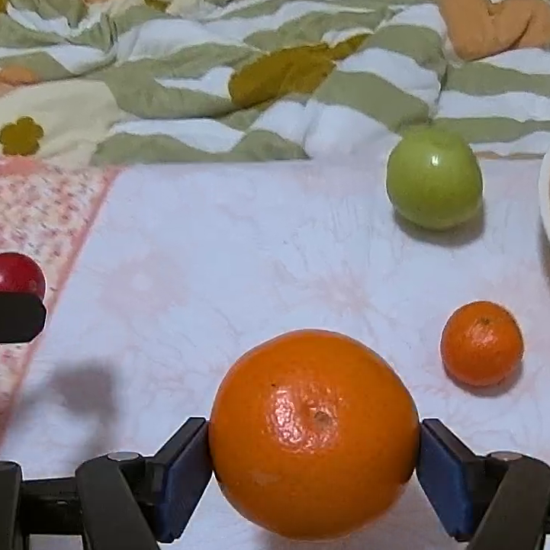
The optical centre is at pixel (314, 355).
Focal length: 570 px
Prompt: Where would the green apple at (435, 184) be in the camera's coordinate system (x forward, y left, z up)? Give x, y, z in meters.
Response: (0.274, -0.062, 0.056)

